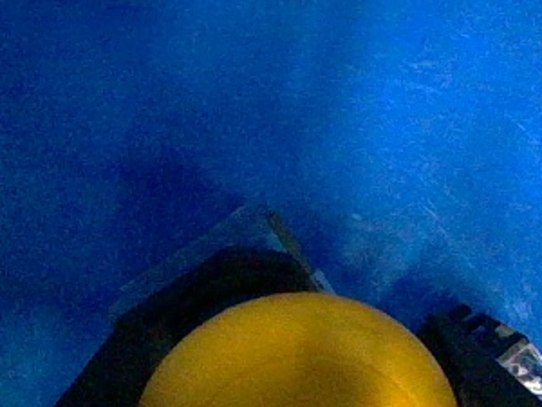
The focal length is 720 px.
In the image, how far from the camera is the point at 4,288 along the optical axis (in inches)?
5.40

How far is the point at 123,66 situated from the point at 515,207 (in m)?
0.08

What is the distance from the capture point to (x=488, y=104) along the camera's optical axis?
149 millimetres

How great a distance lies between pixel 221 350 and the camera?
0.250ft

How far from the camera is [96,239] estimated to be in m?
0.14

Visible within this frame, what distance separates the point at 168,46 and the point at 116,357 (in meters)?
0.07

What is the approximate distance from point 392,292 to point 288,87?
0.05 m

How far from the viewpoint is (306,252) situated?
0.475 ft

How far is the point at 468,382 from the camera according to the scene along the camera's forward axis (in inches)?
3.52

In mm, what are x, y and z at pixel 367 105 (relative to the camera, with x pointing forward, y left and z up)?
(145, -19, 20)

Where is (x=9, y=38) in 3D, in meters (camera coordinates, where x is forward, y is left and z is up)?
(0.134, 0.050, 0.032)

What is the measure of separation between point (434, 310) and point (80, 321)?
0.07 m

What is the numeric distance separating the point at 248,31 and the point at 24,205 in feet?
0.18

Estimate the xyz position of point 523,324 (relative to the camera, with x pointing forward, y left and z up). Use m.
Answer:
(0.153, -0.051, -0.025)

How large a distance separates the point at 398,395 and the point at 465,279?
78 millimetres

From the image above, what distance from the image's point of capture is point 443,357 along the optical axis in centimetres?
9.7

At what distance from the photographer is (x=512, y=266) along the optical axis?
0.499 feet

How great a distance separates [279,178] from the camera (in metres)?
0.14
